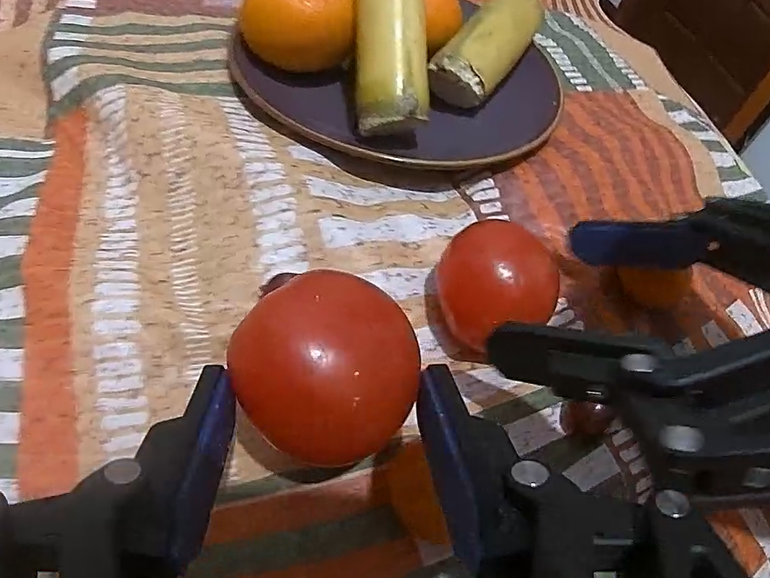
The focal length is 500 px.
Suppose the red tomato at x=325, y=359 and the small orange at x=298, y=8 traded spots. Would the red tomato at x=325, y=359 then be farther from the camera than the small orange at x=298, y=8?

yes

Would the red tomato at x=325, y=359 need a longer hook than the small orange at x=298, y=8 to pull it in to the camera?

no

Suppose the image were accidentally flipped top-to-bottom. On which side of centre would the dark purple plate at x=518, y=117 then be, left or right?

right

